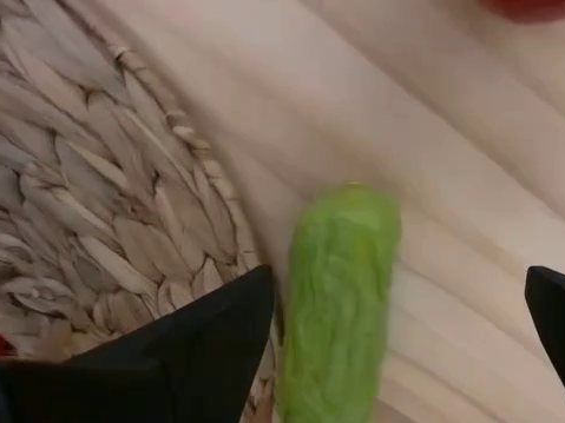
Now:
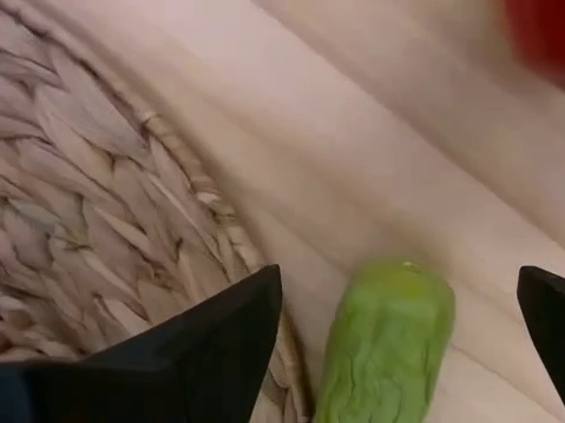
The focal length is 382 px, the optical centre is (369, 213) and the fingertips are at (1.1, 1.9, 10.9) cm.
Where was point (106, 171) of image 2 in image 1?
[80, 105]
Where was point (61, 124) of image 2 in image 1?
[32, 57]
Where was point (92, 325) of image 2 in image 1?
[67, 266]
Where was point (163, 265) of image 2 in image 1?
[140, 200]
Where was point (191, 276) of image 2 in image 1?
[169, 210]
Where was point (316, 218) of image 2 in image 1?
[289, 152]
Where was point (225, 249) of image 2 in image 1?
[202, 183]
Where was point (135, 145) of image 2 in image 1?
[109, 79]
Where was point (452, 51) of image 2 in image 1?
out of view
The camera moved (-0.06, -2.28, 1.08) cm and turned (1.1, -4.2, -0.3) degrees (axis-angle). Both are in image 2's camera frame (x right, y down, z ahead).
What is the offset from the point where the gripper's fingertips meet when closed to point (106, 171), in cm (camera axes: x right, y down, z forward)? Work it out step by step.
Same point in image 1: (80, 105)
Lens distortion: small
Corrected for the turn = (80, 105) rotated by (-1.1, 4.2, 0.3) degrees = (124, 117)
Disparity in y = 117 − 171 = -54 px
Pixels from centre = 117 − 213 = -96 px
Depth = (focal length × move down − pixels from centre × move ahead) / disparity = (382 × (-2.28) − (-96) × 1.08) / (-54) = (-870.96 − (-103.68)) / (-54) = -767.28 / (-54) = 14.2 cm
Right of the camera = (x − centre x) × depth / focal length = (106 − 369) × 14.2 / 382 = -9.8 cm
Down from the camera = (y − centre y) × depth / focal length = (171 − 213) × 14.2 / 382 = -1.6 cm
From the fingertips = (right, down, depth) − fingertips = (-9.8, -1.6, 14.2) − (1.1, 1.9, 10.9) = (-10.9, -3.5, 3.3) cm
Between the fingers? no
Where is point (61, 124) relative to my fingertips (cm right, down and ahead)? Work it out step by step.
Same point in image 1: (32, 57)
Lens distortion: small
Corrected for the turn = (32, 57) rotated by (-1.1, 4.2, 0.3) degrees = (82, 73)
Disparity in y = 73 − 124 = -51 px
Pixels from centre = 73 − 213 = -140 px
Depth = (focal length × move down − pixels from centre × move ahead) / disparity = (382 × (-2.28) − (-140) × 1.08) / (-51) = (-870.96 − (-151.2)) / (-51) = -719.76 / (-51) = 14.1 cm
Right of the camera ≈ -11.5 cm
Down from the camera ≈ -3.4 cm
From the fingertips = (right, down, depth) − fingertips = (-11.5, -3.4, 14.1) − (1.1, 1.9, 10.9) = (-12.6, -5.3, 3.2) cm
Between the fingers? no
